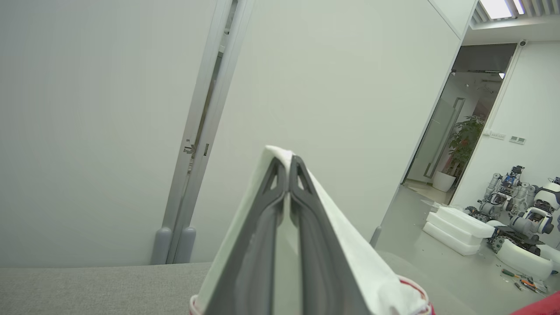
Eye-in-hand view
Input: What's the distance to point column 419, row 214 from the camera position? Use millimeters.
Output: about 2457 mm
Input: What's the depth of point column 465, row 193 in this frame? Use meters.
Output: about 3.076 m
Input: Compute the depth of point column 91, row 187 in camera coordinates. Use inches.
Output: about 19.2 in
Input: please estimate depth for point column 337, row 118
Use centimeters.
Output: about 76.3 cm
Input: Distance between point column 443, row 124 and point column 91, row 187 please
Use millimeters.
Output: about 5026 mm
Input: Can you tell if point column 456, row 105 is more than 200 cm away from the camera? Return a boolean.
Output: true
